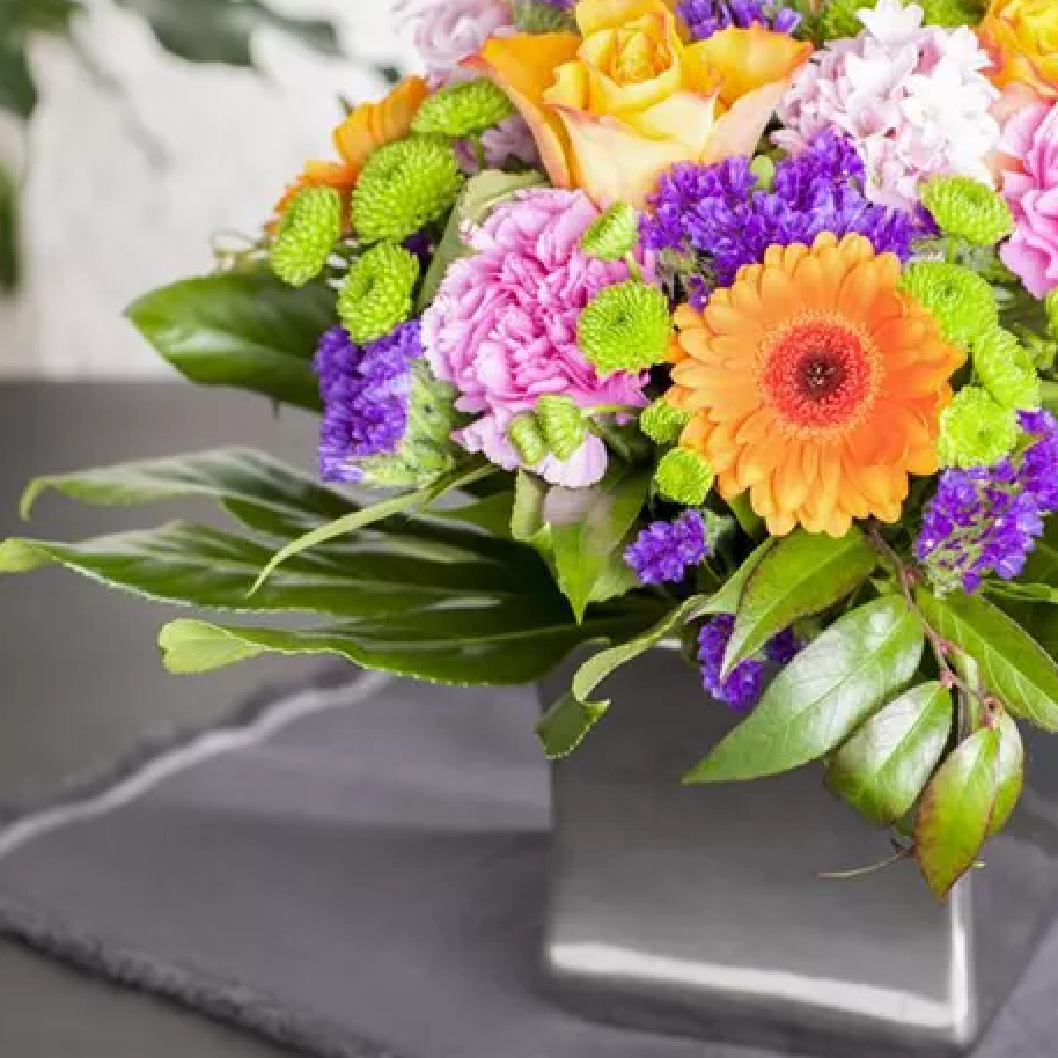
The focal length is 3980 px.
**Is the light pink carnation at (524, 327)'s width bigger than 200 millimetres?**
No.

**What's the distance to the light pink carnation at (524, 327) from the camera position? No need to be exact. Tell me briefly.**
I'd estimate 1072 millimetres.

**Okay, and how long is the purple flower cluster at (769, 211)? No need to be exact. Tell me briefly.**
around 75 millimetres

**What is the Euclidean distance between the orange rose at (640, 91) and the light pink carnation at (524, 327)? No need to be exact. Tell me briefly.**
Best guess: 71 millimetres.

